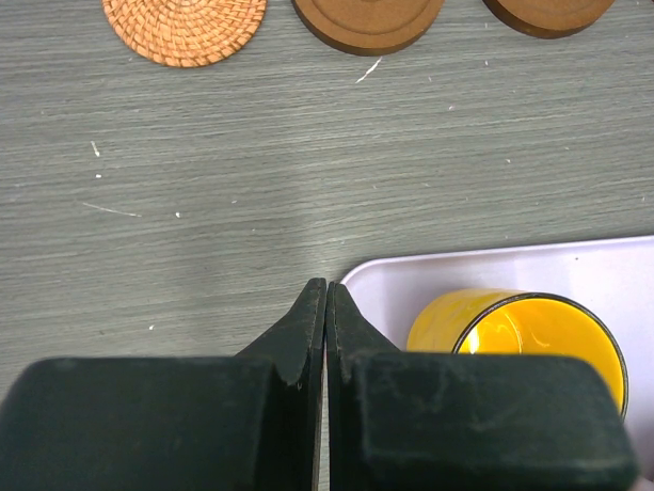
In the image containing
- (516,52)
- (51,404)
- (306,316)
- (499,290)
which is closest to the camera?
(51,404)

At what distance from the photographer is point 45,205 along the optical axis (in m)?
0.260

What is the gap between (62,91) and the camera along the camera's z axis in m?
0.265

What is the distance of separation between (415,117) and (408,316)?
5.24 inches

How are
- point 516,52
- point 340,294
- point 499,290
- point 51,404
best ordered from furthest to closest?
point 516,52
point 499,290
point 340,294
point 51,404

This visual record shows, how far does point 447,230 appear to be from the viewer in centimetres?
28.0

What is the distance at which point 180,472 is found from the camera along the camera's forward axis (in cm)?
2.9

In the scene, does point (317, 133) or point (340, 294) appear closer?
point (340, 294)

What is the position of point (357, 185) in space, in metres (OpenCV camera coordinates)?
(0.020, -0.040, 0.277)

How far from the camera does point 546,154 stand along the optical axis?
0.946 feet

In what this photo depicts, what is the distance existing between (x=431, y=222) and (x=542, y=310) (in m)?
0.093

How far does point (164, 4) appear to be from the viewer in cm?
26.8

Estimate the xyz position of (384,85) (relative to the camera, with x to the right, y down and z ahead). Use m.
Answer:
(0.039, -0.108, 0.281)

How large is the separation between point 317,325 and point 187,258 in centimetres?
18.7

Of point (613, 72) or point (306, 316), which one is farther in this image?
point (613, 72)

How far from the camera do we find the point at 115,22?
266 mm

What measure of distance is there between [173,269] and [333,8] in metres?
0.199

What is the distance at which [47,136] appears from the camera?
263 millimetres

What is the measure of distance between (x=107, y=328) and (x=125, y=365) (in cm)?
25.9

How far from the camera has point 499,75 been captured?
0.946 feet

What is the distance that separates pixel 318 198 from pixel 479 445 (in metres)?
0.249

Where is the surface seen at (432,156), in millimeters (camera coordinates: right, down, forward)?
(71, -60, 282)

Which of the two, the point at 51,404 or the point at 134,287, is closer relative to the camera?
the point at 51,404
